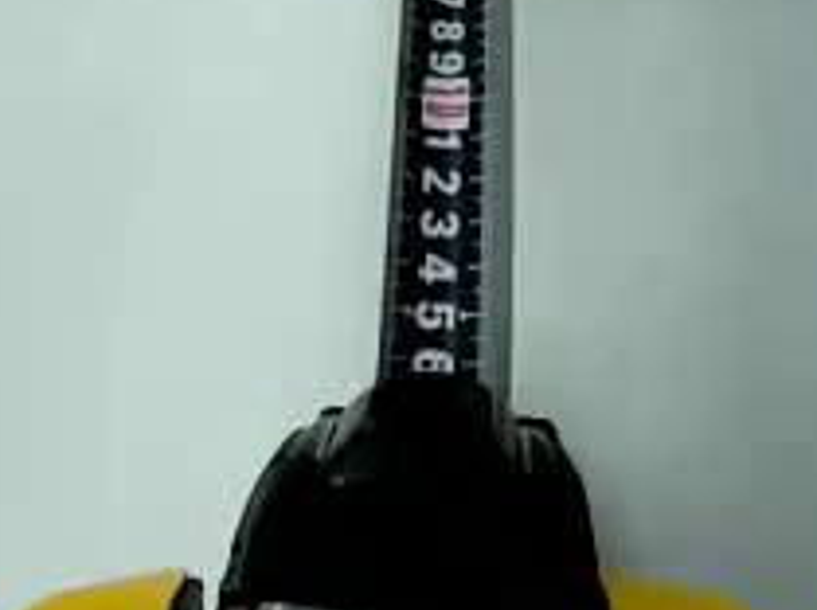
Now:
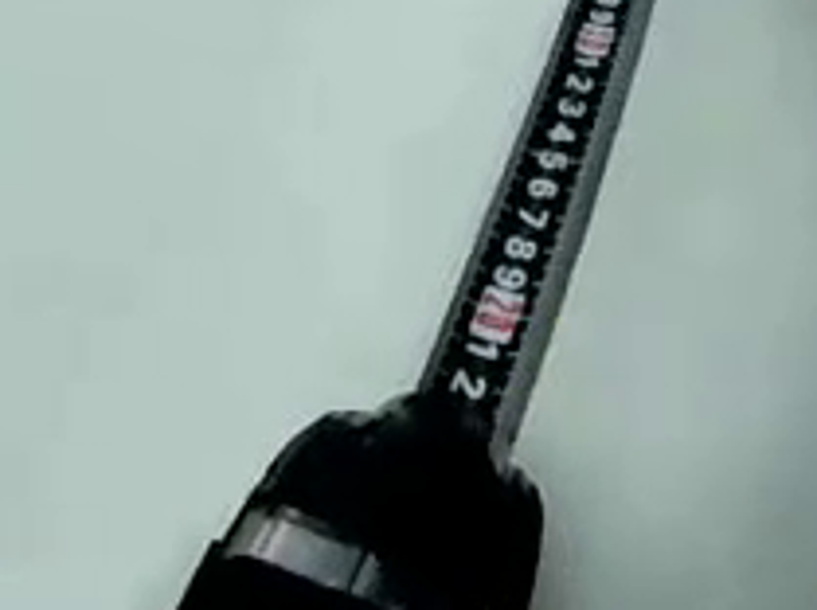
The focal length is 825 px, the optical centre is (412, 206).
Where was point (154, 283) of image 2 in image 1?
[71, 319]
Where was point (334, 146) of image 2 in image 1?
[215, 104]
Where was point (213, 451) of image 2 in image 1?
[192, 483]
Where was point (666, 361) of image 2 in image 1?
[646, 228]
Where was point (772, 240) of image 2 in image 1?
[718, 63]
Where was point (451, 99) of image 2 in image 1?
[326, 13]
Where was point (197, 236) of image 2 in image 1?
[100, 252]
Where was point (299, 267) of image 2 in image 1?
[217, 250]
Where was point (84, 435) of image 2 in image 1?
[54, 510]
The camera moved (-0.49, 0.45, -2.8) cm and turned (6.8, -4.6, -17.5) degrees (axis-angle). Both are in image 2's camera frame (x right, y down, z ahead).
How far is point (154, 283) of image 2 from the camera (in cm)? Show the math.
In image 1: (71, 319)
Lens distortion: too large to triangulate
Depth ~ 22.1 cm
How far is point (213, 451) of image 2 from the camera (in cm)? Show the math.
In image 1: (192, 483)
Lens distortion: too large to triangulate
Depth ~ 19.7 cm
